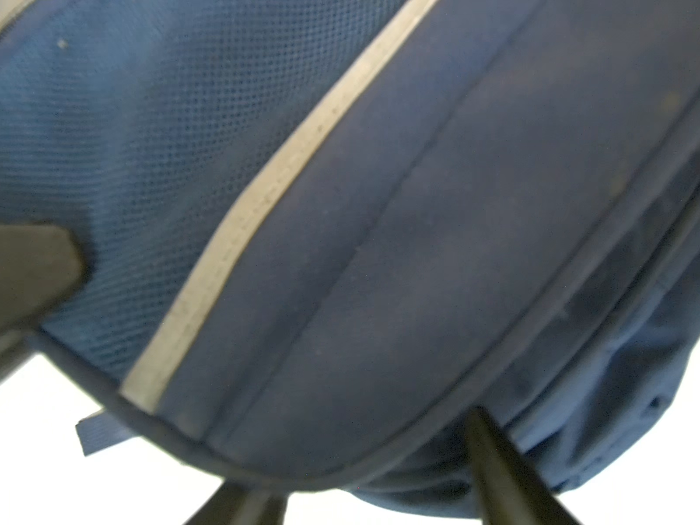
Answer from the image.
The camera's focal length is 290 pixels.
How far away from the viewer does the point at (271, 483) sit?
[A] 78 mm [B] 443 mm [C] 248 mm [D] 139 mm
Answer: [A] 78 mm
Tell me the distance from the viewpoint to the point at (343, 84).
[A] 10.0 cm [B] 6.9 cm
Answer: [B] 6.9 cm
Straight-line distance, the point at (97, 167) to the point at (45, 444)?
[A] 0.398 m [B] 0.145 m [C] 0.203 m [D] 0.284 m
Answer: [D] 0.284 m
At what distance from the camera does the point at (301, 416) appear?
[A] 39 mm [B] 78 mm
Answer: [B] 78 mm
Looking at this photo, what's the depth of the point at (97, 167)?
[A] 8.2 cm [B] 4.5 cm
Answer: [A] 8.2 cm
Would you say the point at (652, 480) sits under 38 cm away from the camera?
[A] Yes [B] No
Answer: [A] Yes
